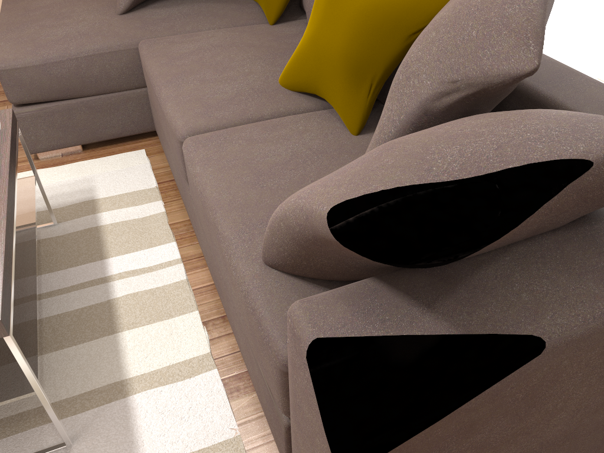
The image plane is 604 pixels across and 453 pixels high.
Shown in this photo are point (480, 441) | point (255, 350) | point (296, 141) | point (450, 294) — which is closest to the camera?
point (450, 294)

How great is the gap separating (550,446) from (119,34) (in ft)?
8.06

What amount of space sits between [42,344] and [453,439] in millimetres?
1442

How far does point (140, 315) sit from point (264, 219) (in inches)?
29.8

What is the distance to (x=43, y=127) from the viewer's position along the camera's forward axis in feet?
8.55

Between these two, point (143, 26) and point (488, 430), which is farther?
point (143, 26)

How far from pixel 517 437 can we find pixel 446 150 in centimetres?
61

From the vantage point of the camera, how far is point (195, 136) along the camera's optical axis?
1799mm

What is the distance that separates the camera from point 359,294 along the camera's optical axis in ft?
3.08

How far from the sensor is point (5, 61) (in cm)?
239

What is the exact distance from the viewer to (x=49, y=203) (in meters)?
2.23

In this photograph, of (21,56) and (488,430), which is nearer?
(488,430)

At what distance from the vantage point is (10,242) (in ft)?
4.64

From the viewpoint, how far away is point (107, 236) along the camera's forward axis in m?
2.23

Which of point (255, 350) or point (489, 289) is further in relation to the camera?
point (255, 350)

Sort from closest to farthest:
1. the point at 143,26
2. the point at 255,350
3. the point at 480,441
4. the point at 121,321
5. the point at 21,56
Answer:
the point at 480,441 → the point at 255,350 → the point at 121,321 → the point at 21,56 → the point at 143,26

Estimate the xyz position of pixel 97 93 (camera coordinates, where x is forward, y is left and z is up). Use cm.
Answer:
(261, 102, 66)

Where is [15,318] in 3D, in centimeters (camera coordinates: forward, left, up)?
(154, 84, -27)

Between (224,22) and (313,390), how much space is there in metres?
2.28

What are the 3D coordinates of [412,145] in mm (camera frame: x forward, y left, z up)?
(995, -210, 154)

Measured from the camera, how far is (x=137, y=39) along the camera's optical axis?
2541 millimetres

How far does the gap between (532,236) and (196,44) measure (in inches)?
73.4

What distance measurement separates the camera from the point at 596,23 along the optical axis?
1.88 meters
